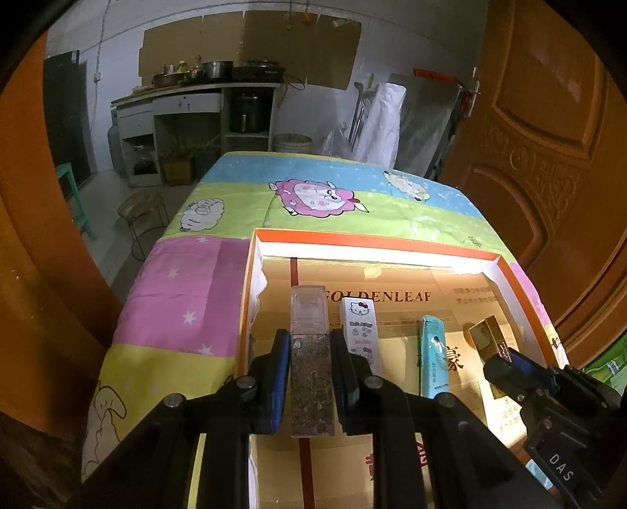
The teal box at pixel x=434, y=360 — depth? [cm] 15 cm
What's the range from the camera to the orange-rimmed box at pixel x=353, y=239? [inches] 8 in
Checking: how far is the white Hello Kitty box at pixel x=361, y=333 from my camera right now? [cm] 16 cm
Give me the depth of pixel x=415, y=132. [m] 1.26 m
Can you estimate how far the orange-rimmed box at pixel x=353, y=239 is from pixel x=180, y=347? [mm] 168 mm
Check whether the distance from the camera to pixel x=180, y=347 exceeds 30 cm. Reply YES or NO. NO
